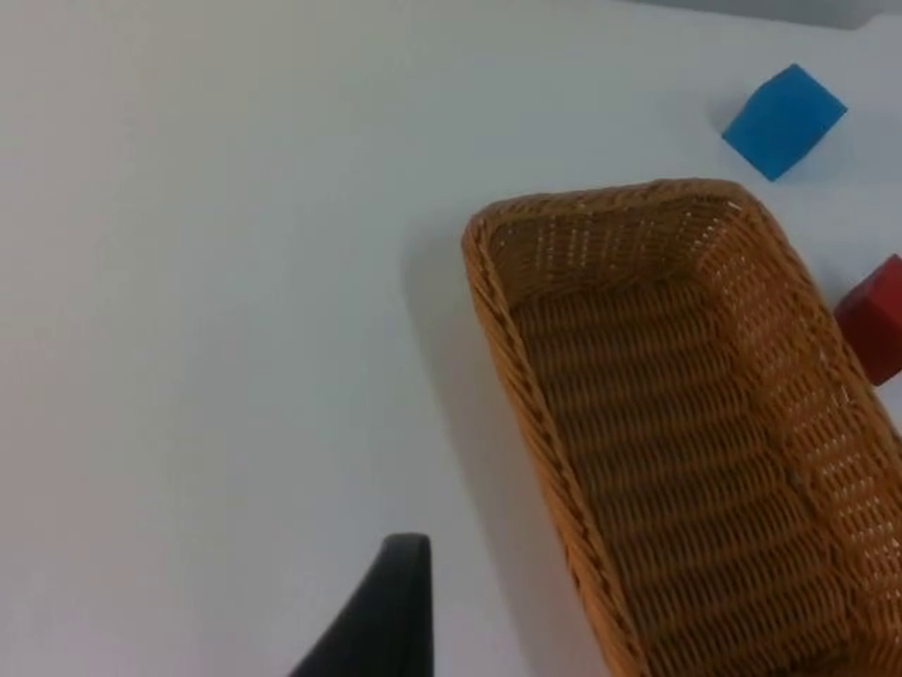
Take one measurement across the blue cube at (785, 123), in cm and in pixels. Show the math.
Physical span ≈ 5.2 cm
Edge pixels: (754, 95), (811, 147)
Apparent span = sqrt((811 - 754)^2 + (147 - 95)^2) = 77 px
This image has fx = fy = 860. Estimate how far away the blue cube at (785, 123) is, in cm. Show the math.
Depth = focal length * physical span / apparent span = 860 * 5.2 / 77 = 58.1 cm
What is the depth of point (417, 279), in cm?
50.1
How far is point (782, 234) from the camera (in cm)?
50.3
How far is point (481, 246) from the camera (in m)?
0.441
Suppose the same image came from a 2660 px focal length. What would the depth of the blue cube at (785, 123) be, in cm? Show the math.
Depth = focal length * physical span / apparent span = 2660 * 5.2 / 77 = 179.6 cm
